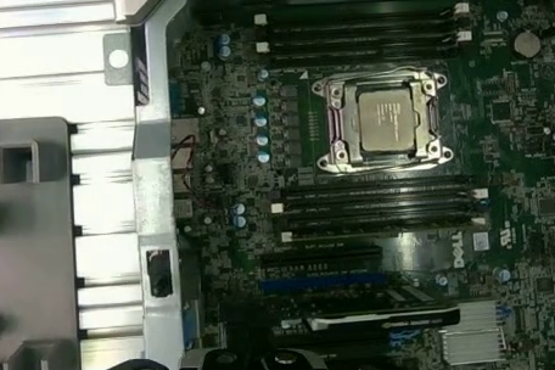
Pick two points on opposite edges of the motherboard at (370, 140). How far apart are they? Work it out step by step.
True size ≈ 25.5 cm
Endpoints: (364, 11), (381, 354)
Size in pixels = √((381 - 364)² + (354 - 11)²) = 343 px
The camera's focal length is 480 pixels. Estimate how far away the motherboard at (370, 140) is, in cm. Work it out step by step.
Depth = focal length · true size / size in pixels = 480 · 25.5 / 343 = 35.7 cm
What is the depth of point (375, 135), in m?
0.353
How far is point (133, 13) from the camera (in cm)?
21.2
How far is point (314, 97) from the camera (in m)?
0.360
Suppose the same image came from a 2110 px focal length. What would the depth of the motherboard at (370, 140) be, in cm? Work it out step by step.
Depth = focal length · true size / size in pixels = 2110 · 25.5 / 343 = 156.9 cm
